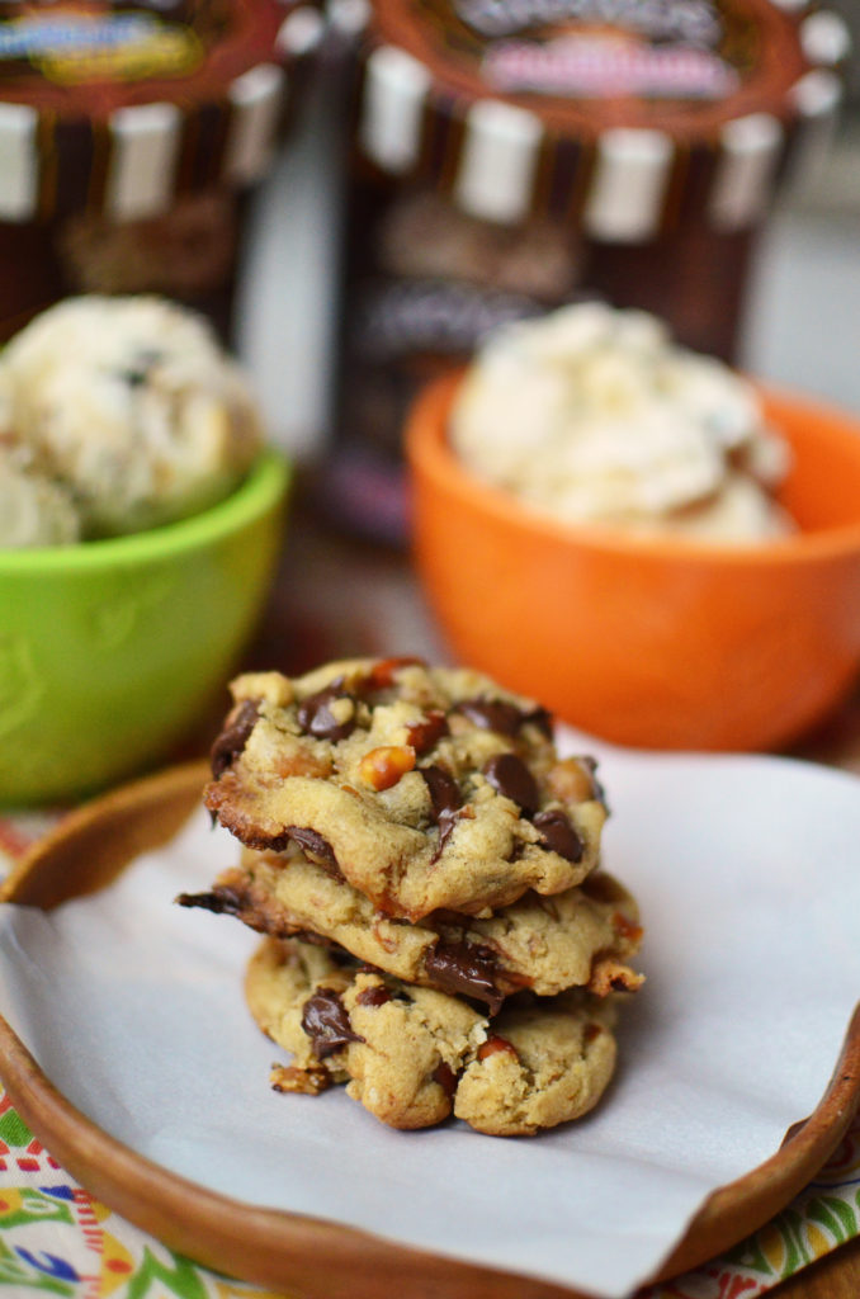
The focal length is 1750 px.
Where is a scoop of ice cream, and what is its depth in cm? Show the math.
Position in the image: (619, 428)
Endpoints: (468, 376), (776, 480)
Apparent size = sqrt((776 - 468)**2 + (480 - 376)**2) = 325 px
Real size ~ 7.8 cm
Depth = focal length * real size / apparent size = 1750 * 7.8 / 325 = 42.0 cm
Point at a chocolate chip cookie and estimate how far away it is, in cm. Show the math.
Position in the image: (443, 938)
Endpoints: (182, 896), (631, 954)
Apparent size = sqrt((631 - 182)**2 + (954 - 896)**2) = 453 px
Real size ~ 7.5 cm
Depth = focal length * real size / apparent size = 1750 * 7.5 / 453 = 29.0 cm
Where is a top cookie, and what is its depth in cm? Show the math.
Position in the image: (409, 783)
Endpoints: (217, 741), (599, 830)
Apparent size = sqrt((599 - 217)**2 + (830 - 741)**2) = 392 px
Real size ~ 6.5 cm
Depth = focal length * real size / apparent size = 1750 * 6.5 / 392 = 29.0 cm
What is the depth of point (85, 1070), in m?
0.290
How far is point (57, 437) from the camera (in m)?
0.363
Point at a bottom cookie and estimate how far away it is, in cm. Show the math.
Position in the image: (430, 1044)
Endpoints: (249, 1004), (606, 1081)
Apparent size = sqrt((606 - 249)**2 + (1081 - 1004)**2) = 365 px
Real size ~ 6.1 cm
Depth = focal length * real size / apparent size = 1750 * 6.1 / 365 = 29.2 cm
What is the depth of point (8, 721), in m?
0.359
